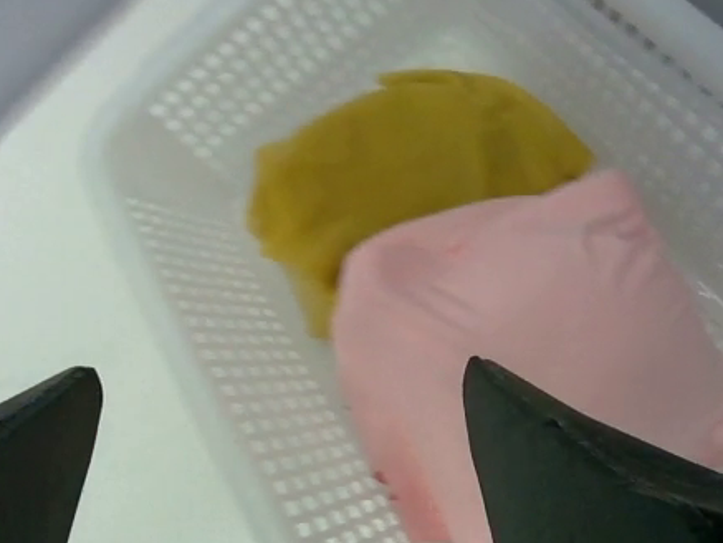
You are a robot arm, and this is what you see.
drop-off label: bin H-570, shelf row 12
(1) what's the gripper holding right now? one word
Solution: Nothing
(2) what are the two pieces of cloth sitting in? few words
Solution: a perforated plastic basket
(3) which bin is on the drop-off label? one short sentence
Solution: The bin is H-570.
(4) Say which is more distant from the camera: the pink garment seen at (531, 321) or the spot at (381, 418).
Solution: the spot at (381, 418)
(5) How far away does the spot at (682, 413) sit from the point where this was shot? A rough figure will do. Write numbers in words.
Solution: two hundred sixty-six millimetres
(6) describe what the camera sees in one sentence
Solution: A dark two-fingered gripper is over a whitish perforated plastic basket with a mustard-yellow cloth and a pink cloth inside, on a white surface.
